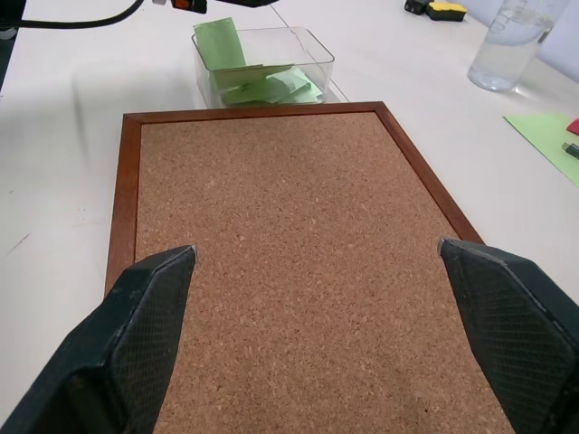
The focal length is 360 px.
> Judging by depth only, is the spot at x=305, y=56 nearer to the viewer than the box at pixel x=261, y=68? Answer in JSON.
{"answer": false}
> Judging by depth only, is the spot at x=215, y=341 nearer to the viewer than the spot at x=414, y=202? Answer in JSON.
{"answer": true}
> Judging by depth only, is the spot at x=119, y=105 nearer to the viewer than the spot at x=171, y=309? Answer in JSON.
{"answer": false}
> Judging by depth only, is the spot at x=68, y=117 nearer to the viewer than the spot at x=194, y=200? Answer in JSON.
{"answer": false}
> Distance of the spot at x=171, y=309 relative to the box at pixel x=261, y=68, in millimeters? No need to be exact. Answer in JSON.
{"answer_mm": 325}
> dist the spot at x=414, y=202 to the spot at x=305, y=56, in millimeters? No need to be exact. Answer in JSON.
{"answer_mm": 263}
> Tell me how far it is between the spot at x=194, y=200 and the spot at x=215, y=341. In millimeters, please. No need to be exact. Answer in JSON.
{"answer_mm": 120}
